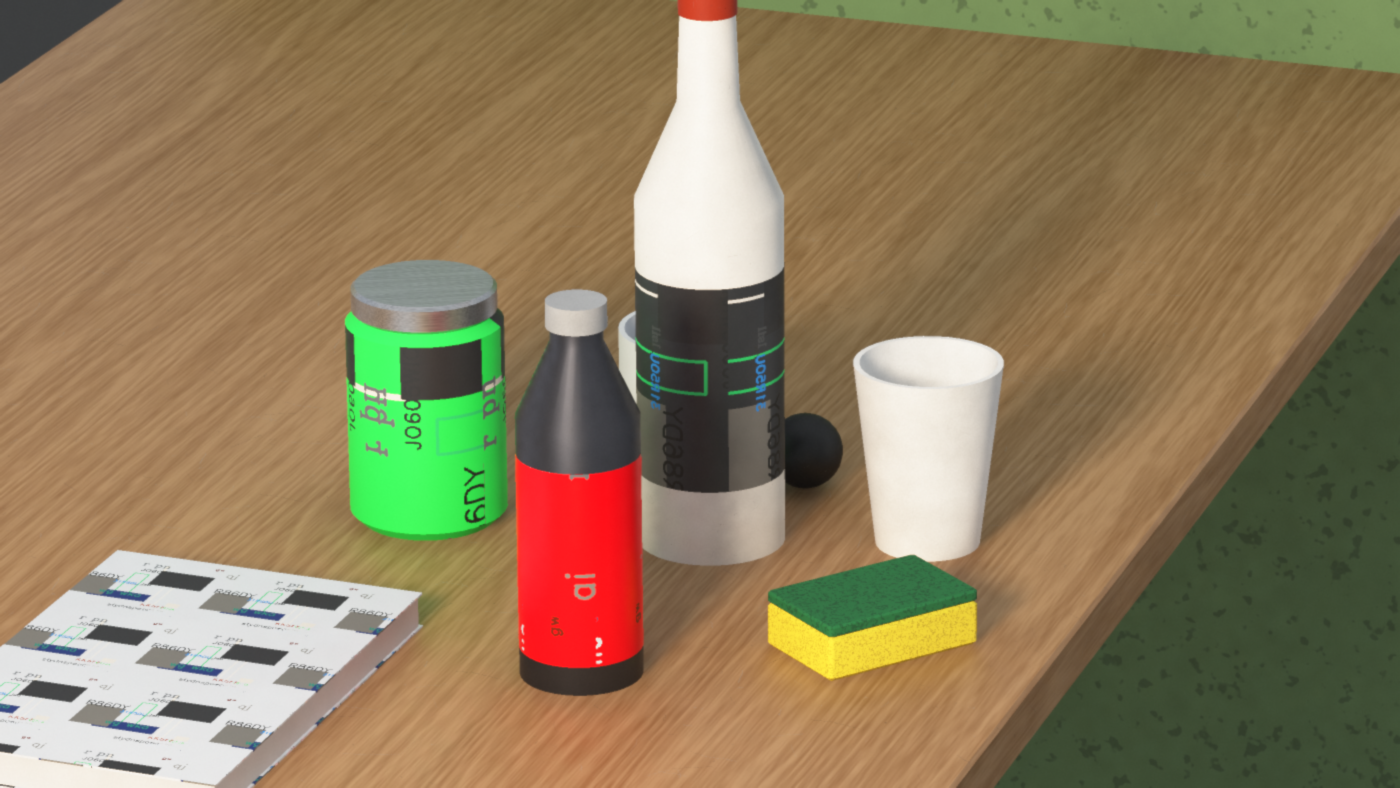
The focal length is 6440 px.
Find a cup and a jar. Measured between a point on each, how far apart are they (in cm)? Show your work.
Cup: pixel (928, 441), depth ≈ 326.4 cm
Jar: pixel (426, 400), depth ≈ 329.4 cm
Difference across the image ≈ 25.6 cm
Depth difference = 329.4 − 326.4 = 3.0 cm
Total distance = √(difference across the image² + depth difference²) = √(25.6² + 3.0²) = 25.8 cm
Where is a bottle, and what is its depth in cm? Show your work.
Pixel: (579, 510)
Opposite edges: (575, 290), (581, 695)
Size in pixels = √((581 − 575)² + (695 − 290)²) = 405 px
Physical size ≈ 20.0 cm
Distance = focal length × physical size / size in pixels = 6440 × 20.0 / 405 = 318.0 cm
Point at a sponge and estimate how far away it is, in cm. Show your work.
Pixel: (872, 617)
Opposite edges: (770, 643), (976, 590)
Size in pixels = √((976 − 770)² + (643 − 590)²) = 213 px
Physical size ≈ 10.5 cm
Distance = focal length × physical size / size in pixels = 6440 × 10.5 / 213 = 317.5 cm
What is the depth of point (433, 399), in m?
3.294
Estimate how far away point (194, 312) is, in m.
3.651
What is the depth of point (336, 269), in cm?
371.6
